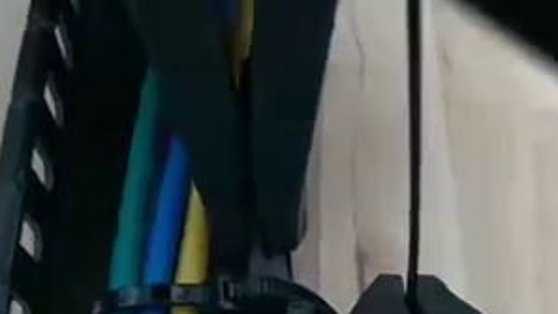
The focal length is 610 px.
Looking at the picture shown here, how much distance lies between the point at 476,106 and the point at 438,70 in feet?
0.044

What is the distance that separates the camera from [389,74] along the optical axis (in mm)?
151

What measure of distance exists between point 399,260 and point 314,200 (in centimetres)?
2.3

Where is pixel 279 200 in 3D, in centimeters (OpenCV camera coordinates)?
(0.0, 0.8, 10.5)

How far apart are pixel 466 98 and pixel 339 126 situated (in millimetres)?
37

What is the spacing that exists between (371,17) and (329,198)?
5.2 centimetres

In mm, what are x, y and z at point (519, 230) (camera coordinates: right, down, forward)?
(58, 18, 141)

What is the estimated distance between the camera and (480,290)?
13.3 centimetres

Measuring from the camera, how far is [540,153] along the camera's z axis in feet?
0.496

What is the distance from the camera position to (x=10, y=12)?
5.40 inches

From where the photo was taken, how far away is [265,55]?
0.303 feet

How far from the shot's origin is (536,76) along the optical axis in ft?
0.526

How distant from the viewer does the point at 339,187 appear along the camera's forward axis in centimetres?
13.5

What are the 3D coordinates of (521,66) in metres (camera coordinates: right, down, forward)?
(0.066, -0.025, 0.161)

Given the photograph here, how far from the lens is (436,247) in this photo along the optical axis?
0.135 metres

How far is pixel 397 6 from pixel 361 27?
0.013 m

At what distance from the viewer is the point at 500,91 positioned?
156 mm
